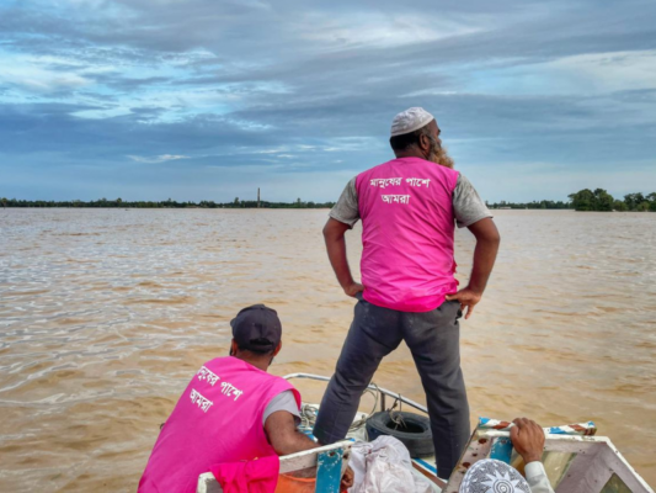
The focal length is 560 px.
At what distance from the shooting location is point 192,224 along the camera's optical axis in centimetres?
5391

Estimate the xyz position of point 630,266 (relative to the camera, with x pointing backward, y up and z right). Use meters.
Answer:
(-18.80, -0.67, 10.04)

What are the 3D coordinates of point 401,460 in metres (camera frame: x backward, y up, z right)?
(-3.31, -1.25, 0.43)

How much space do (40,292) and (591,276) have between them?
48.2 ft

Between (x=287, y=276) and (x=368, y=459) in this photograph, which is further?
(x=287, y=276)

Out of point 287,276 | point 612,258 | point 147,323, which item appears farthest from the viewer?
point 612,258

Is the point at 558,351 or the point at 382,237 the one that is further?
the point at 558,351

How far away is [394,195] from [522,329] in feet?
24.6

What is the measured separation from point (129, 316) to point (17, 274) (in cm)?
675

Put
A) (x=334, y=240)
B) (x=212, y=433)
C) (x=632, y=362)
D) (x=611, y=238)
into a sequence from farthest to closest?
(x=611, y=238)
(x=632, y=362)
(x=334, y=240)
(x=212, y=433)

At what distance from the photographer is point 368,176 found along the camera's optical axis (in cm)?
366

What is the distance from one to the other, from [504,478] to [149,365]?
6357mm

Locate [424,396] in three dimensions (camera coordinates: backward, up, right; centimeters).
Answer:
(-699, -185, 119)

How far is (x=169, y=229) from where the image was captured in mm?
41616

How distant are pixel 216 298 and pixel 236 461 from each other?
33.2 ft

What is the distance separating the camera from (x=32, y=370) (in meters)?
7.16

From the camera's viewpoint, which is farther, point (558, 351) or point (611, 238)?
point (611, 238)

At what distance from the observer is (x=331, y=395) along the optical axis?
3741 millimetres

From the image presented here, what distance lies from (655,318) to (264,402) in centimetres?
1079

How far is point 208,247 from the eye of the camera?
83.8 feet

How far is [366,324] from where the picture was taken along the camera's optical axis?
3547mm

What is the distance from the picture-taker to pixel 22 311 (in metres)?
10.4

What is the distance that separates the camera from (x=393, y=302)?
342 centimetres
